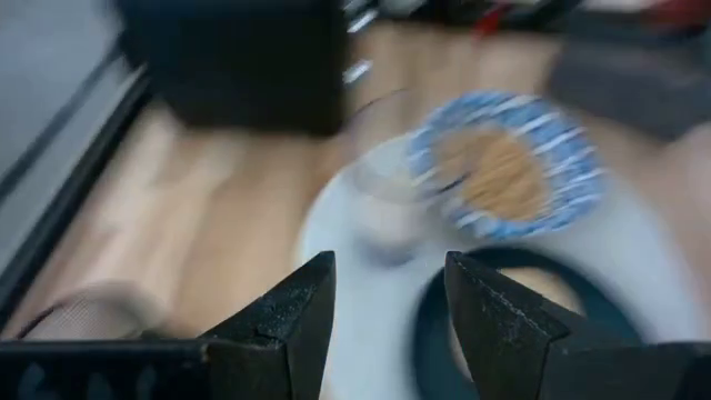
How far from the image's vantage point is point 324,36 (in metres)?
0.325

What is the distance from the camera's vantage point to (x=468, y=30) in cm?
55.2

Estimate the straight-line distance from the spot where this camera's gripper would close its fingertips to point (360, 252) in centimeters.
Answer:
24.3

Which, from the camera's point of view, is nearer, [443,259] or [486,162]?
[443,259]

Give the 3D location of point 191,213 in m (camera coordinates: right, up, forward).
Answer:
(-0.173, -0.011, 0.370)

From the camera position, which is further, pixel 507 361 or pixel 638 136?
pixel 638 136

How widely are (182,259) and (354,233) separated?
0.168 m

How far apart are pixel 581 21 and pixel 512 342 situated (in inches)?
23.47

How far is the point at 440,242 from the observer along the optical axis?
1.175ft

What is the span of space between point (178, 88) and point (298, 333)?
1.250 ft

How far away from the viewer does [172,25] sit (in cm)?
31.2

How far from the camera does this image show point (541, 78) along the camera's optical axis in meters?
0.504

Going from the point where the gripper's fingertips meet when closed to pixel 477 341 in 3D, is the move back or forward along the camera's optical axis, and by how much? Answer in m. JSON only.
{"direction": "back", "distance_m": 0.027}

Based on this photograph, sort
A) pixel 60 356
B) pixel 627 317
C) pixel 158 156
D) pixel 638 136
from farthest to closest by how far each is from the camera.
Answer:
pixel 638 136, pixel 158 156, pixel 627 317, pixel 60 356

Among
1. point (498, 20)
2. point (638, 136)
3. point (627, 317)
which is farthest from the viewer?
point (498, 20)

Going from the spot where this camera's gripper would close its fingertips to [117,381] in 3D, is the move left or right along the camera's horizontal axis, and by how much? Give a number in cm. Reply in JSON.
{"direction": "left", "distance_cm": 3.5}

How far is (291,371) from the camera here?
0.200ft

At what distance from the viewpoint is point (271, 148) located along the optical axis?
1.374ft

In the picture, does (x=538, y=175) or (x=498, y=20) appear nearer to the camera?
(x=538, y=175)

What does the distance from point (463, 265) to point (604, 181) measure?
1.325ft

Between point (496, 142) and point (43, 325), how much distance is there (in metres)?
0.469

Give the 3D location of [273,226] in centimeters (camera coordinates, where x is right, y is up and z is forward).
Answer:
(-8.6, -2.3, 36.5)

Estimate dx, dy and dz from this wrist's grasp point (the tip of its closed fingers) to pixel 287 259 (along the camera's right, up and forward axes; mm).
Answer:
(-79, -35, 237)

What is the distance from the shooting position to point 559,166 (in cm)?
38.5

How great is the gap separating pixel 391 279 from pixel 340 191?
11.0 centimetres

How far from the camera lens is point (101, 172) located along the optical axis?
0.391 m

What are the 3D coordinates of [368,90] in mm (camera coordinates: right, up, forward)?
(13, 149, 474)
